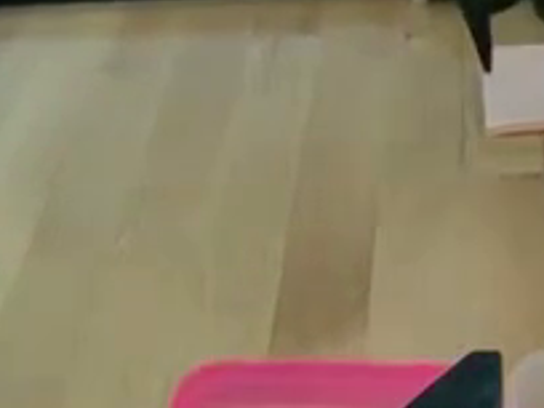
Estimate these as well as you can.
What's the camera depth reading for the spot at 281,92? I need it in mm.
Answer: Roughly 571 millimetres
How far do you reckon the spot at 252,380 is from the spot at 1,46? I need it in mm.
Answer: Roughly 378 millimetres
If you measured straight from the spot at 14,289 to the spot at 398,286 with a ruler, what would you get? I need it in mm.
Answer: Roughly 203 millimetres
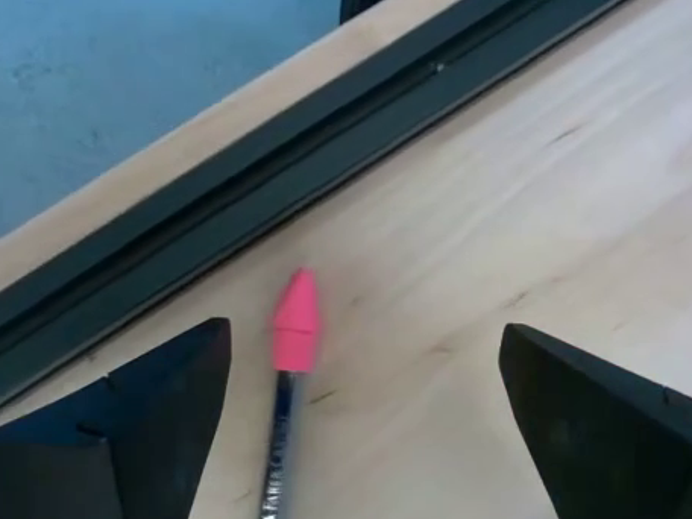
What's the camera depth reading for the spot at 2,327? I need it in mm.
Answer: Roughly 105 millimetres
How far do you reckon the spot at 408,389 is from the spot at 23,143? I need it in mm.
Answer: Roughly 1083 millimetres
If you measured straight from the spot at 2,327 to the spot at 272,140 with a ruler, what would you get? I need it in mm.
Answer: Roughly 74 millimetres
